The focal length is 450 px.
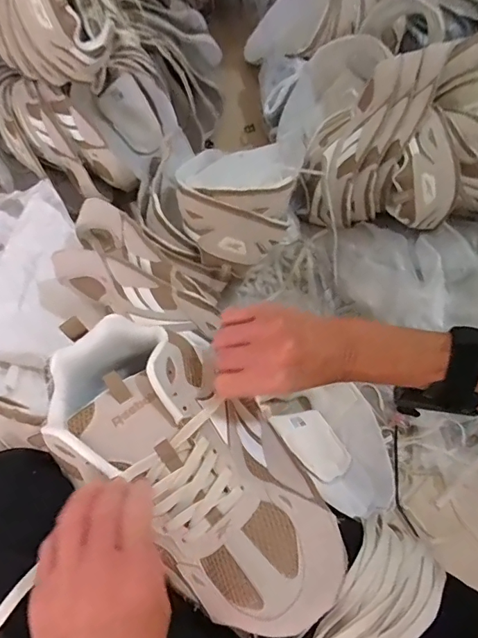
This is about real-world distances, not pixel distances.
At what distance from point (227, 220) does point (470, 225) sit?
0.395 m

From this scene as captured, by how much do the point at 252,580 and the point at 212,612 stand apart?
5.4cm

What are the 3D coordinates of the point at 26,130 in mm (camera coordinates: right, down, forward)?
(-346, -305, 803)

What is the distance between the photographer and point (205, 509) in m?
0.301

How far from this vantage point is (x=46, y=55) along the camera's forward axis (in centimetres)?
70.2

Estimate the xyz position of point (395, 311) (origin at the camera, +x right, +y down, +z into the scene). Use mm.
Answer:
(245, -10, 694)

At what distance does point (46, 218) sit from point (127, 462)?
561 millimetres

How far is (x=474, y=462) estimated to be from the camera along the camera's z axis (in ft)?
2.167

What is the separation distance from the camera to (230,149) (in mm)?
954

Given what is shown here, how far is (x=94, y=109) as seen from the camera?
2.913 ft

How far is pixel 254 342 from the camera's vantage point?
0.314 m

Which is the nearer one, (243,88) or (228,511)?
(228,511)

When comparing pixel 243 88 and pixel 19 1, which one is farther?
pixel 243 88

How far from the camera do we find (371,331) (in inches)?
13.10

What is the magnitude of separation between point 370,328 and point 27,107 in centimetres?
72.0

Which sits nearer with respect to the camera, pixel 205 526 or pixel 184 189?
pixel 205 526

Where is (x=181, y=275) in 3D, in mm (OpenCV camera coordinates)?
(-79, -58, 643)

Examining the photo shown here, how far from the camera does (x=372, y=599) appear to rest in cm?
29.3

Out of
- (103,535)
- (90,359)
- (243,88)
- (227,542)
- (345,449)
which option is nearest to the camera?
(103,535)

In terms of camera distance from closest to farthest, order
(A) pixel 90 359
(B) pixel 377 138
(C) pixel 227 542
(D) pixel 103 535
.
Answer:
1. (D) pixel 103 535
2. (C) pixel 227 542
3. (A) pixel 90 359
4. (B) pixel 377 138

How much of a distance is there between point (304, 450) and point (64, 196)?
0.614 meters

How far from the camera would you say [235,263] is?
68.5cm

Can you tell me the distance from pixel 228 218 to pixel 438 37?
1.590ft
